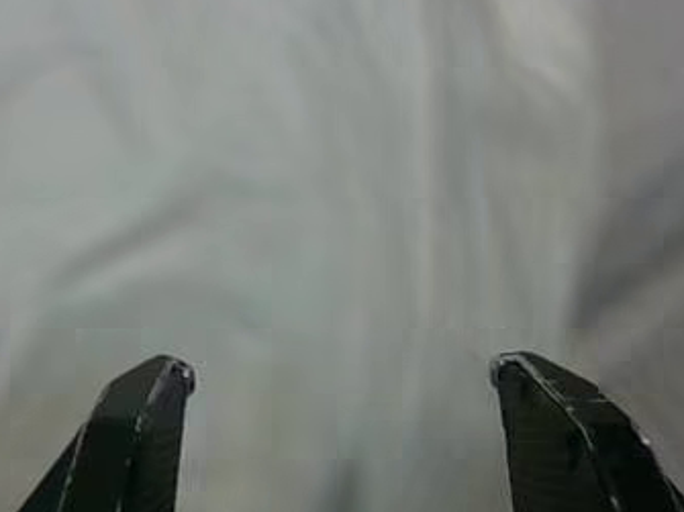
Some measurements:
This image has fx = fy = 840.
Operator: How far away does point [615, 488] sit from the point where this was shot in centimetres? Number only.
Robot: 7.8
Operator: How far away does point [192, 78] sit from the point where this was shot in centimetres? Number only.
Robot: 16.8
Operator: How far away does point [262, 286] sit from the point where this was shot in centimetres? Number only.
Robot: 15.2
